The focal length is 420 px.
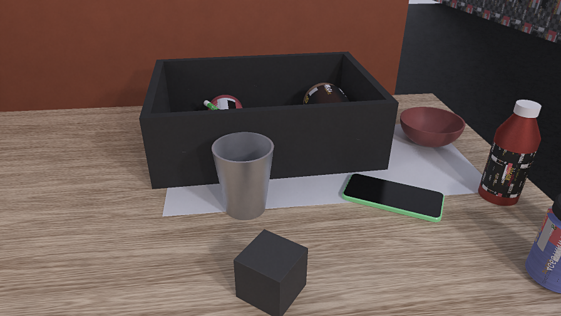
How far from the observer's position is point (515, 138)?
22.11 inches

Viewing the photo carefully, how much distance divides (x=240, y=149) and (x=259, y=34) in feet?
1.952

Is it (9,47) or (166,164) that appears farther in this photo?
(9,47)

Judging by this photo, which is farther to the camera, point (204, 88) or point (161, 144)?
point (204, 88)

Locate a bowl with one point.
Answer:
[431,124]

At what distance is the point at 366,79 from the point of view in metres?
0.720

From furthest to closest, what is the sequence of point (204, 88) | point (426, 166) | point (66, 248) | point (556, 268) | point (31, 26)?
point (31, 26) → point (204, 88) → point (426, 166) → point (66, 248) → point (556, 268)

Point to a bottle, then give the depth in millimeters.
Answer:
(511, 155), 572 millimeters

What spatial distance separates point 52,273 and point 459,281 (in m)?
0.480

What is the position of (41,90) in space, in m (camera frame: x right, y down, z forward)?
(-0.632, -0.178, 1.105)

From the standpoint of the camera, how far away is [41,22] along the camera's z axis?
3.348ft

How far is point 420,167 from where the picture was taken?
701 mm

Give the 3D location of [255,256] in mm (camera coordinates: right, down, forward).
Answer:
(-27, 104, 441)

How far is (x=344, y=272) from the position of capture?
0.500 metres

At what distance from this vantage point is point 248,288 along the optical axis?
1.464 feet

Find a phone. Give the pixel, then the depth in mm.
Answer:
(394, 197), 614 mm

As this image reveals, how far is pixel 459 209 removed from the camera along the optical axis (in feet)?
1.988

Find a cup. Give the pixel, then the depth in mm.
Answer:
[245,175], 530 mm

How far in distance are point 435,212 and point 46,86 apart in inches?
40.00

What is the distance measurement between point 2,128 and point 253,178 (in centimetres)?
58.4

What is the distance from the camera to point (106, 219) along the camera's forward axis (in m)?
0.581
